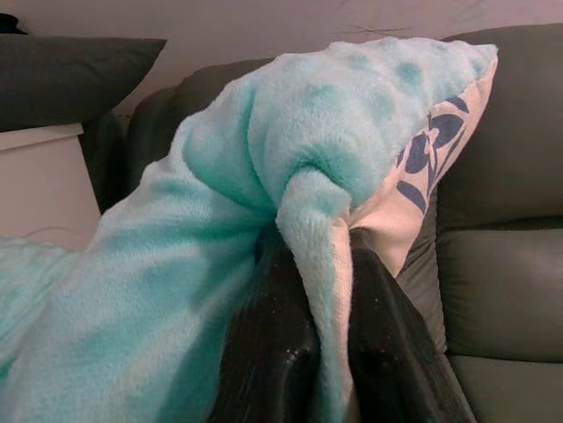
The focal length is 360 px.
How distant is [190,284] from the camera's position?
0.091 meters

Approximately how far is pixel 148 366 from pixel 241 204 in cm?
4.7

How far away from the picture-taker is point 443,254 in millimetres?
713

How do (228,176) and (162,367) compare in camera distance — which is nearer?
(162,367)

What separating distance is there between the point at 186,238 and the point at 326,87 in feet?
0.177

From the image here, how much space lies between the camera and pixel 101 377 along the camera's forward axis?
0.074 m

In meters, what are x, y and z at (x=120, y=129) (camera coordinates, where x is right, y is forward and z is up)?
(-0.402, 0.882, 0.197)

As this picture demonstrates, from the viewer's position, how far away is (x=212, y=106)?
114 mm

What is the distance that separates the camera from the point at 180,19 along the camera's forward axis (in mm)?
843

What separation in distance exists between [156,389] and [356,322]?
46 millimetres

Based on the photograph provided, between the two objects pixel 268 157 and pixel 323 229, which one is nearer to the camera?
pixel 323 229

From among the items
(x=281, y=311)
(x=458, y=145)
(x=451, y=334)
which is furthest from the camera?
(x=451, y=334)

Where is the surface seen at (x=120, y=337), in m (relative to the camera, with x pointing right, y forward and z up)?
(-0.036, 0.079, -0.028)

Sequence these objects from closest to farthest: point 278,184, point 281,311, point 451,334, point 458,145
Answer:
point 281,311 < point 278,184 < point 458,145 < point 451,334

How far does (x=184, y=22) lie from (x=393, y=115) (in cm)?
90.1

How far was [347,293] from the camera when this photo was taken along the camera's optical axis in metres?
0.063

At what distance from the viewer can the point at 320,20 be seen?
845 millimetres

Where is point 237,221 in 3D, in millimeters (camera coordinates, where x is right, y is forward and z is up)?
(-13, 101, -3)

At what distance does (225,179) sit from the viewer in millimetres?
102

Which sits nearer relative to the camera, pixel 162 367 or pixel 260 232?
pixel 162 367

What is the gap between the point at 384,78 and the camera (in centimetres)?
10.2

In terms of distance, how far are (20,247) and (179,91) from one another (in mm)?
648

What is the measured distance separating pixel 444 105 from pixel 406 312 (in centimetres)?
9.9
